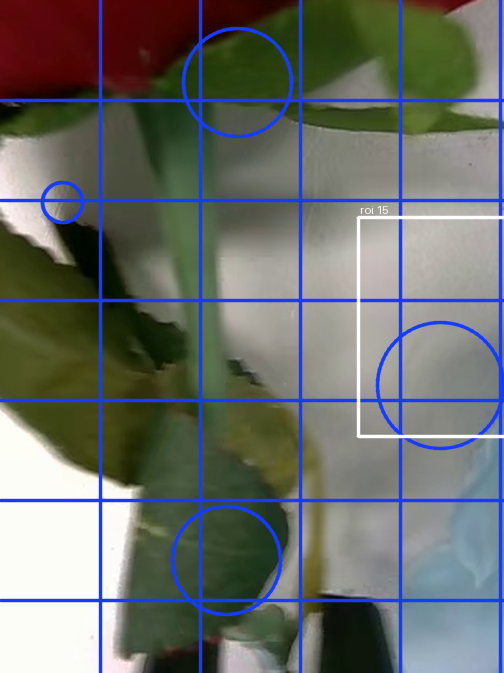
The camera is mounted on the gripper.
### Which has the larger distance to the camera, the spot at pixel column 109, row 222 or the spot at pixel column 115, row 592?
the spot at pixel column 115, row 592

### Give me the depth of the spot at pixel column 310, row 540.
~113 millimetres

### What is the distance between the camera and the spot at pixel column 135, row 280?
~100 millimetres

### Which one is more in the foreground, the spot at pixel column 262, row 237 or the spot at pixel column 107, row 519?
the spot at pixel column 262, row 237

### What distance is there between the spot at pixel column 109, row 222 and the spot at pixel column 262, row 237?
~24 millimetres

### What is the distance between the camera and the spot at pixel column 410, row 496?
~110 millimetres

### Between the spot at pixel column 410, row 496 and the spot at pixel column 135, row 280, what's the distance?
~61 millimetres

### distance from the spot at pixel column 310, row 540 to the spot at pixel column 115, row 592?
~40 millimetres

